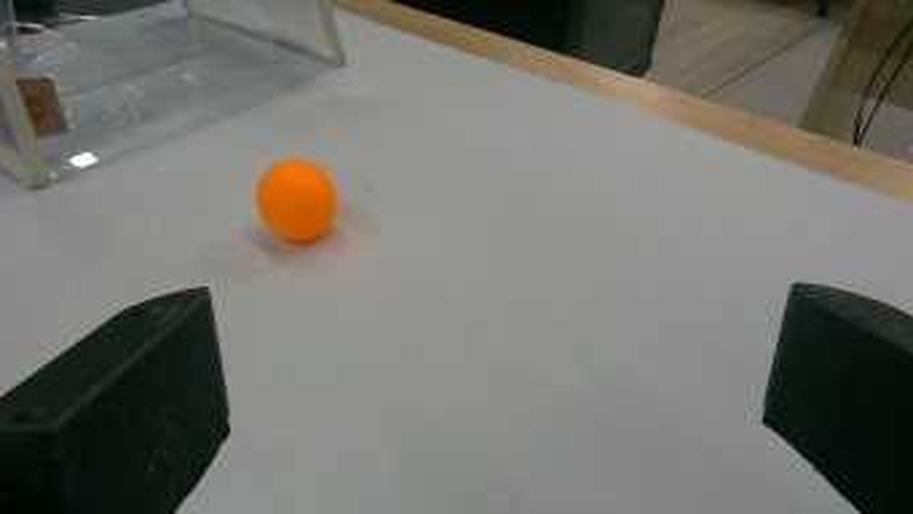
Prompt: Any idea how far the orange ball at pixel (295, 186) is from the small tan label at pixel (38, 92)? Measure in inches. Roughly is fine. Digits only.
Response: 7

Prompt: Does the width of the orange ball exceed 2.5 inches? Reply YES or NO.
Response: NO.

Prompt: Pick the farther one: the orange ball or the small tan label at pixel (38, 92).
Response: small tan label

